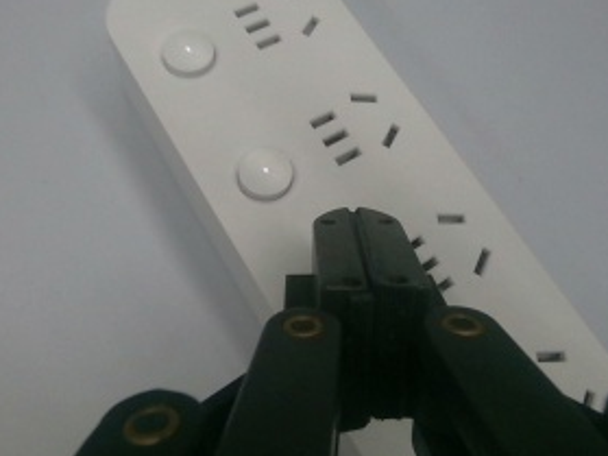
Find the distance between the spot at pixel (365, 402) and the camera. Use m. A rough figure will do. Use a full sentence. Measured from the camera, the spot at pixel (365, 402) is 0.08 m away.
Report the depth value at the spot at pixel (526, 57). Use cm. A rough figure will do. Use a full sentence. The z-distance from the camera to the spot at pixel (526, 57) is 19 cm.
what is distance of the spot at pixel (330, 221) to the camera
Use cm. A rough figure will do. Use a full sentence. From the lens, the spot at pixel (330, 221) is about 9 cm away.
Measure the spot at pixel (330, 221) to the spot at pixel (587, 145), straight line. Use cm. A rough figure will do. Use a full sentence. A string stretched from the spot at pixel (330, 221) to the spot at pixel (587, 145) would measure 14 cm.
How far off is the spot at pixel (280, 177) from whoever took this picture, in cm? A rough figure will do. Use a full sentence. Along the camera's viewing axis, the spot at pixel (280, 177) is 12 cm out.
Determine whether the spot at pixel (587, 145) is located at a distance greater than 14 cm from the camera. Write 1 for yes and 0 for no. 1
